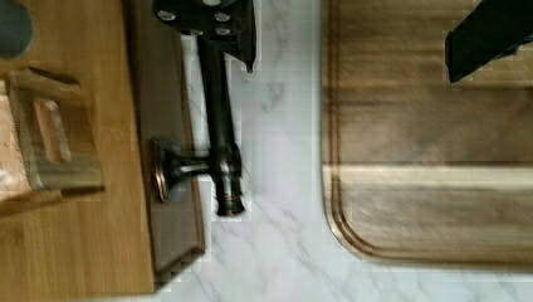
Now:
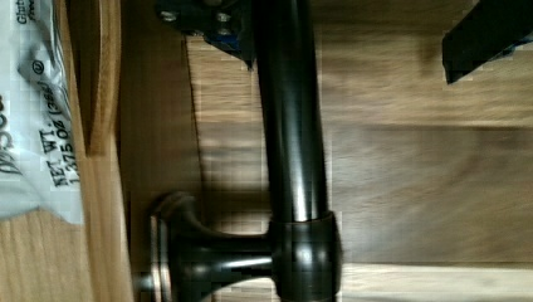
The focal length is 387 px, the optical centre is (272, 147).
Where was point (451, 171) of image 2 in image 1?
[513, 112]
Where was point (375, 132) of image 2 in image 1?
[466, 90]
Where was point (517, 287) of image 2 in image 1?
out of view
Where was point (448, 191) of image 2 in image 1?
[511, 123]
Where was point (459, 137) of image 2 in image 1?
[516, 92]
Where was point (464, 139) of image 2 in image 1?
[519, 93]
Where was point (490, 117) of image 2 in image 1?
out of view
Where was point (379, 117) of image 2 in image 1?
[468, 82]
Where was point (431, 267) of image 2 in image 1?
[503, 168]
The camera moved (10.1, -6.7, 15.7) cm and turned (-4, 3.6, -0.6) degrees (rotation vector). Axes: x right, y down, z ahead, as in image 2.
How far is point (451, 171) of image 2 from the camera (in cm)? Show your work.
In image 1: (513, 112)
Lens distortion: small
Corrected for the turn = (513, 112) rotated by (4, -3.6, 0.6) degrees = (483, 89)
Disparity in y = 89 - 171 = -82 px
Pixels from centre = 89 - 147 = -58 px
Depth = (focal length · move down - pixels from centre · move ahead) / disparity = (387 · (-6.7) - (-58) · 15.7) / (-82) = (-2592.9 - (-910.6)) / (-82) = -1682.3 / (-82) = 20.5 cm
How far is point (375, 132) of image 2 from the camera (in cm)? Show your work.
In image 1: (466, 90)
Lens distortion: small
Corrected for the turn = (466, 90) rotated by (4, -3.6, 0.6) degrees = (439, 66)
Disparity in y = 66 - 132 = -66 px
Pixels from centre = 66 - 147 = -81 px
Depth = (focal length · move down - pixels from centre · move ahead) / disparity = (387 · (-6.7) - (-81) · 15.7) / (-66) = (-2592.9 - (-1271.7)) / (-66) = -1321.2 / (-66) = 20.0 cm
